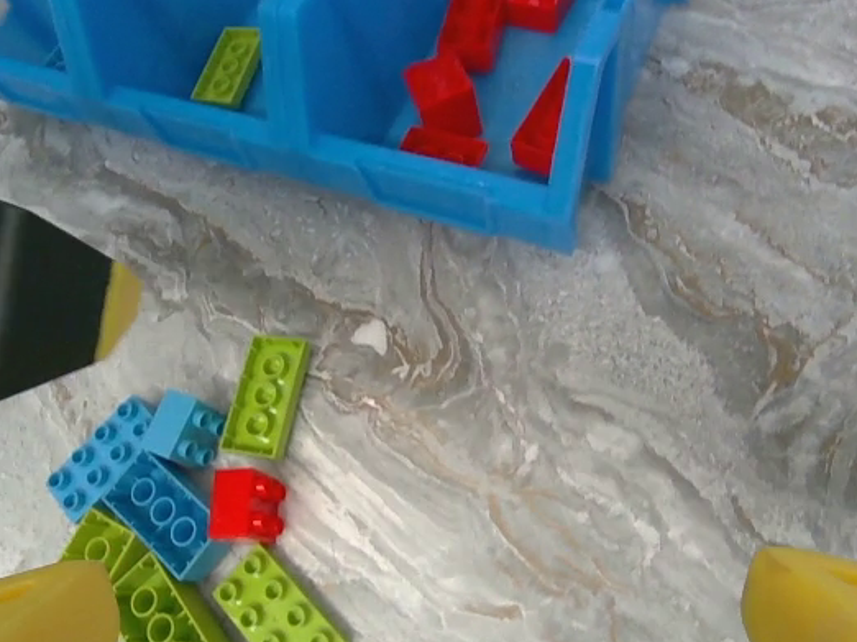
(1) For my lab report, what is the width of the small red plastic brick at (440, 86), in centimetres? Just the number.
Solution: 3.1
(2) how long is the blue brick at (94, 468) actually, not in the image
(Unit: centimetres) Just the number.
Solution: 6.3
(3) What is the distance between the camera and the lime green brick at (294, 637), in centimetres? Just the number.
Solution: 28.2
